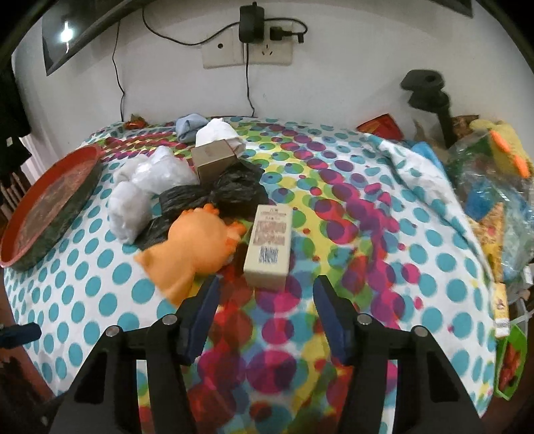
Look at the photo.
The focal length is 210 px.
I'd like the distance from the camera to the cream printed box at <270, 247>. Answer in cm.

Roughly 14.1 cm.

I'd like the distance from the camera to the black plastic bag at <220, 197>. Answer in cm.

Roughly 18.1 cm.

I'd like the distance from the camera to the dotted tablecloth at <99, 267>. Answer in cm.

Roughly 16.1 cm.

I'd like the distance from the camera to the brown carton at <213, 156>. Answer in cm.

Roughly 19.4 cm.

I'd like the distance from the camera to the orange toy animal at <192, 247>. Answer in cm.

Roughly 13.1 cm.

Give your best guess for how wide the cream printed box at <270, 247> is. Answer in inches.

About 1.1 in.

